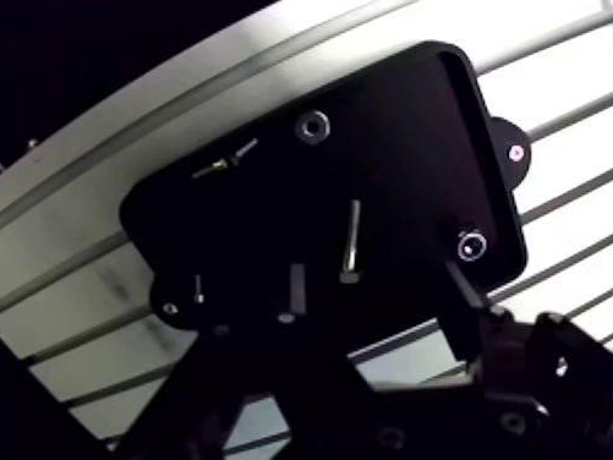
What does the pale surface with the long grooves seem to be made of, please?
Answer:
It seems to be made of metal, possibly aluminium.
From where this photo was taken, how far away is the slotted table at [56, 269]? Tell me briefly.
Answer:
The distance from the camera to the slotted table at [56, 269] is 28.0 centimetres.
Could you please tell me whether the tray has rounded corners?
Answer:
Yes, it does.
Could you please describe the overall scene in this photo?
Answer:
A dark tray with rounded corners sits on a pale, slotted surface, with several bolts or screws and a couple of ring-shaped pieces of hardware scattered in it. Dark shapes that look like parts of a gripper reach in from the bottom edge. The lighting is uneven, with bright areas on the right and deep shadow elsewhere.
